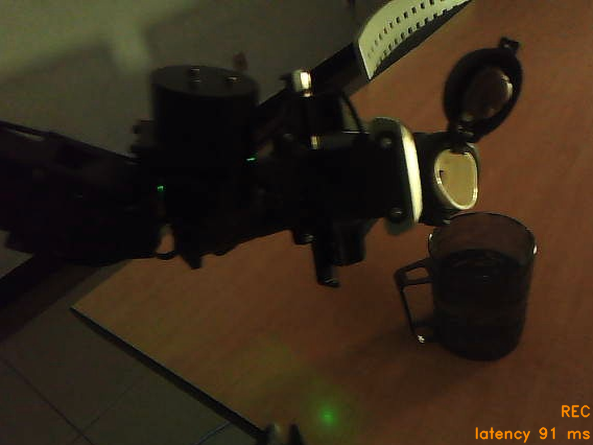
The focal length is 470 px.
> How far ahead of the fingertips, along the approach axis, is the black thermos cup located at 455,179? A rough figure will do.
264 millimeters
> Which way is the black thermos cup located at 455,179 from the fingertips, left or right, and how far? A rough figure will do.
Right 101 millimeters
